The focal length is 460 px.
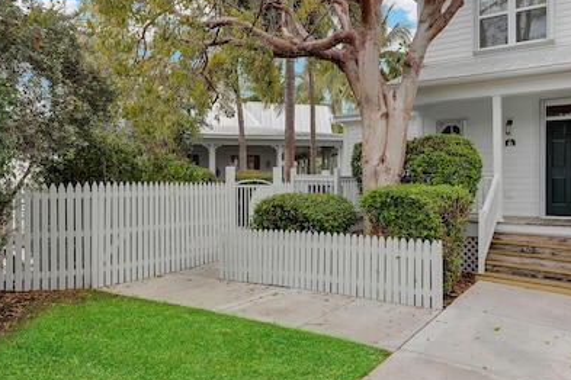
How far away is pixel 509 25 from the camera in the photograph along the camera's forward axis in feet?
33.0

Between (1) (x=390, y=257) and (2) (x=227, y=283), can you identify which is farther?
(2) (x=227, y=283)

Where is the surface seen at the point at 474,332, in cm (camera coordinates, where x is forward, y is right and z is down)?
(496, 212, 161)

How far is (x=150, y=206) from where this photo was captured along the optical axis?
328 inches

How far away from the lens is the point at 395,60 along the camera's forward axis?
1495 centimetres

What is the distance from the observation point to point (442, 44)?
11122 mm

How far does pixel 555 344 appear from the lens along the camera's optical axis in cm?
455

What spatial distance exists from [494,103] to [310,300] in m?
5.65

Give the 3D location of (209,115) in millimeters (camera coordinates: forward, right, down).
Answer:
(27570, -4209, -4368)

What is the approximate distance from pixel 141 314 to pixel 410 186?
4129mm

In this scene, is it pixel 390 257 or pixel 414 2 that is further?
pixel 414 2

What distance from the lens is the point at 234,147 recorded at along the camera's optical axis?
96.2 feet

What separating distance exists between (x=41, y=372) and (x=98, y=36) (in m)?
5.62

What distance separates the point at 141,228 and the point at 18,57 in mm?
3154

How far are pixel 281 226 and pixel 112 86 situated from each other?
4.28 metres

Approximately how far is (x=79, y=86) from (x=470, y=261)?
25.1 feet

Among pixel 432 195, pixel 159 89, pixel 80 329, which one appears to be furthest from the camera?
pixel 159 89

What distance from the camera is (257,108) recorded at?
94.7 ft

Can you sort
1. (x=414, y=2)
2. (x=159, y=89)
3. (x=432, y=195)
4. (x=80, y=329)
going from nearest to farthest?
(x=80, y=329)
(x=432, y=195)
(x=159, y=89)
(x=414, y=2)

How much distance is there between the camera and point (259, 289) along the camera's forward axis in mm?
7245

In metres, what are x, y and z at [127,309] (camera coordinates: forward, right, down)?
(6.24, -1.94, 1.50)

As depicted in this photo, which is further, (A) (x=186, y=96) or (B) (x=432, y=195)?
(A) (x=186, y=96)

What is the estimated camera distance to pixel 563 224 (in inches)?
319
